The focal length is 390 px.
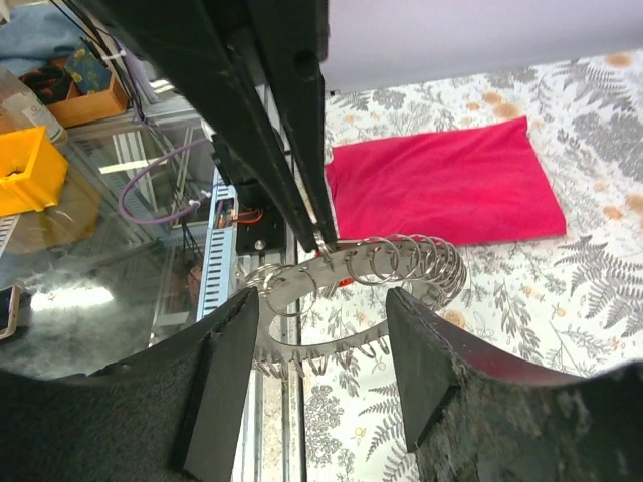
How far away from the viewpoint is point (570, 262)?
48.2 centimetres

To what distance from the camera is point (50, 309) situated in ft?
1.78

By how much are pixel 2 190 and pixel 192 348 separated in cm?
70.4

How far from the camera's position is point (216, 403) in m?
0.09

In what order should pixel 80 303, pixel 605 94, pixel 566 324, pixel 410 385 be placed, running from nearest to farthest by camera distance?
pixel 410 385 → pixel 566 324 → pixel 80 303 → pixel 605 94

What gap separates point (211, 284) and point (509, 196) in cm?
41.9

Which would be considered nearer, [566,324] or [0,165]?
[566,324]

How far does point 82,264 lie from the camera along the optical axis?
0.58 m

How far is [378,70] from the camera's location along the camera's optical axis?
2.487 ft

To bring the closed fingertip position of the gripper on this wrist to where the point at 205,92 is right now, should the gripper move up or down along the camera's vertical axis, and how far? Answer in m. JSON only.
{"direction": "up", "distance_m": 0.064}

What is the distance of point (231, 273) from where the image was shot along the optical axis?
53.6 cm

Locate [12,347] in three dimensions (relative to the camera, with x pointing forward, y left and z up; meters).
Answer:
(0.515, 0.414, -0.136)

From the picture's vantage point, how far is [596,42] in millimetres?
741

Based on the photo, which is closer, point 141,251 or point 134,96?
point 141,251

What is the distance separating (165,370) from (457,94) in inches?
28.44

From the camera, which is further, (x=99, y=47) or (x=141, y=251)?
(x=99, y=47)

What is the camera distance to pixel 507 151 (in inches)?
22.60

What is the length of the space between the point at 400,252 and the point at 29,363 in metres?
0.54

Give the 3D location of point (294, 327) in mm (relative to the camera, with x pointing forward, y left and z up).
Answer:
(481, 37, -100)

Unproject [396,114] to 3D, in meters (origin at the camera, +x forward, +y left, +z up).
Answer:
(0.673, -0.122, 0.224)

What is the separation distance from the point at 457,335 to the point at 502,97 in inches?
26.97

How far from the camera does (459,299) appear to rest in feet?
1.55

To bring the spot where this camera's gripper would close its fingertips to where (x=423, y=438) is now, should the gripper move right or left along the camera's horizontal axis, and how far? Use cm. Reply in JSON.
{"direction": "right", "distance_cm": 2.5}

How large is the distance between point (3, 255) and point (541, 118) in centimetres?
87.8

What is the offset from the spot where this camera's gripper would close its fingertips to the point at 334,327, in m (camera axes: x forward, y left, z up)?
(0.325, -0.012, -0.080)

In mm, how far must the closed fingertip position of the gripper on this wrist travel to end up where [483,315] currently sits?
367

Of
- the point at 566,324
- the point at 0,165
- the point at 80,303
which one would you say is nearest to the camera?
the point at 566,324
